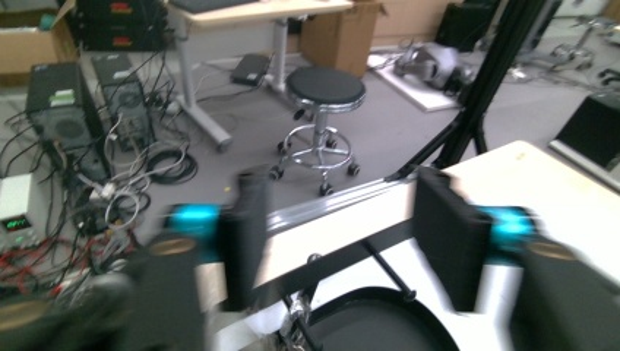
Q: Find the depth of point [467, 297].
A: Around 8 cm.
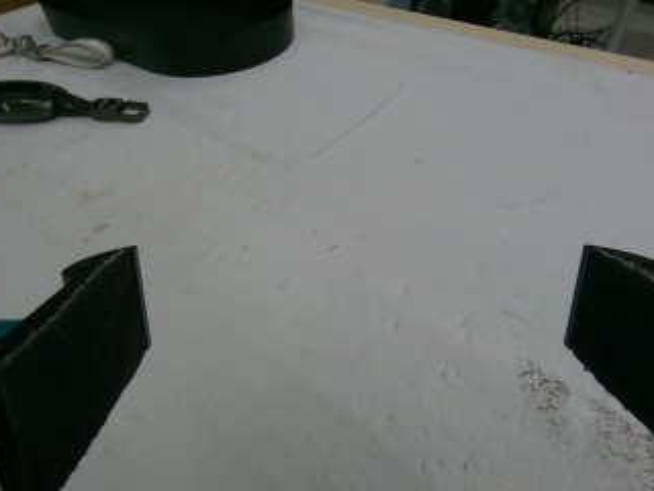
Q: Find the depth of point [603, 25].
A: Around 183 cm.
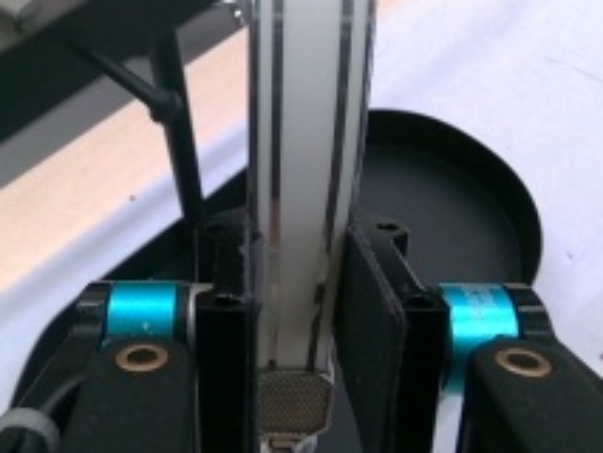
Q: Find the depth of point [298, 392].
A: Around 11 cm.
